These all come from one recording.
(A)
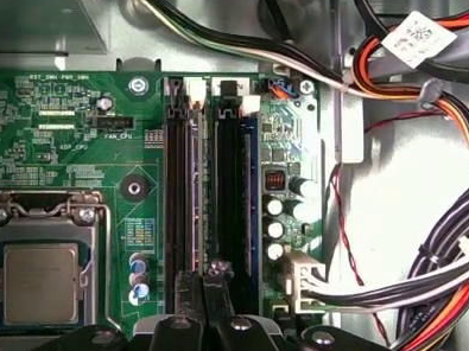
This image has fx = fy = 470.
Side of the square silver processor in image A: left.
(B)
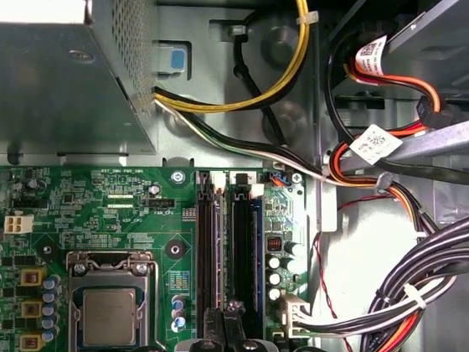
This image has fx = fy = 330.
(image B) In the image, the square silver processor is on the left.
